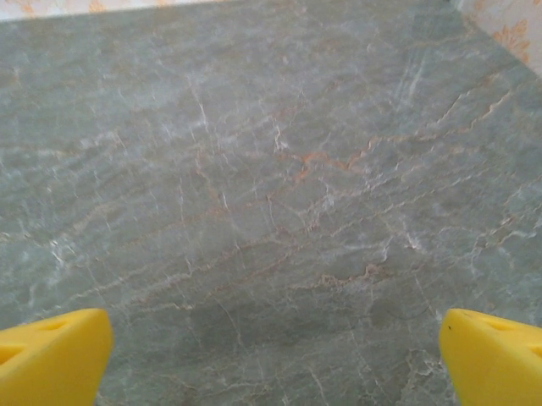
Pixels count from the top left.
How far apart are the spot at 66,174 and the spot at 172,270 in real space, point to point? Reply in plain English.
Just about 10.4cm.
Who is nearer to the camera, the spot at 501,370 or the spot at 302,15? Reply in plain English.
Looks like the spot at 501,370.
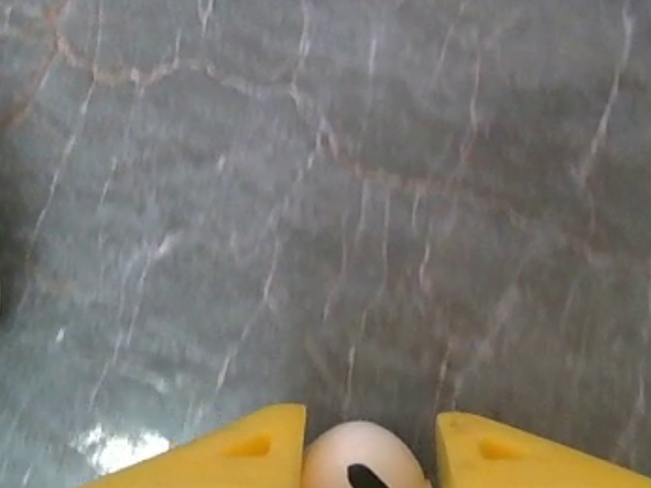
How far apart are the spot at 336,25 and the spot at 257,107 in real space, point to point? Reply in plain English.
Just about 1.6cm.
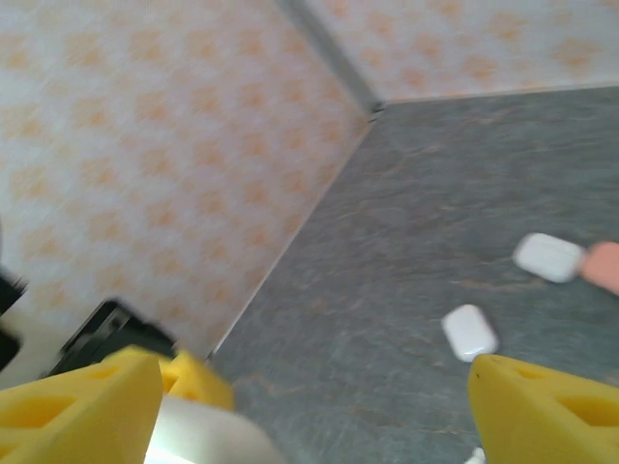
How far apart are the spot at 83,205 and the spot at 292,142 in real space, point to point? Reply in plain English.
Just about 41.1cm.
